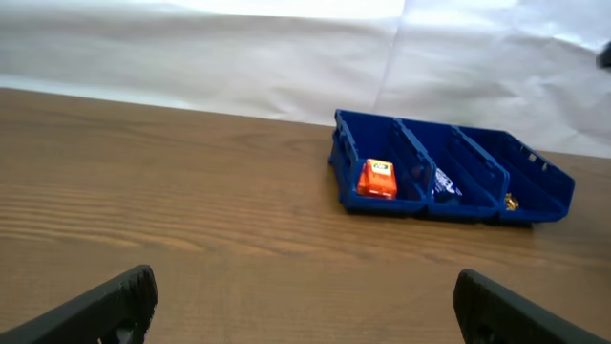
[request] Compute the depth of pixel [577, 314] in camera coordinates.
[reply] about 31.8 centimeters
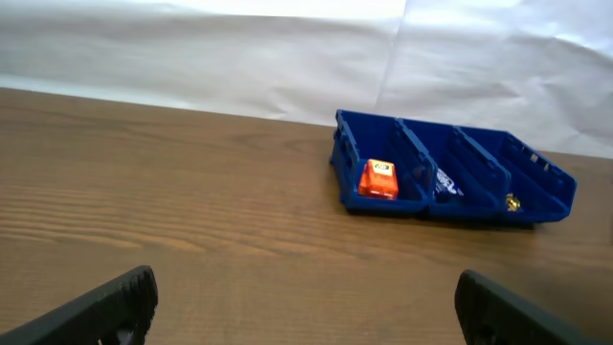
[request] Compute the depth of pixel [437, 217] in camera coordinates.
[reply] about 41.2 centimeters
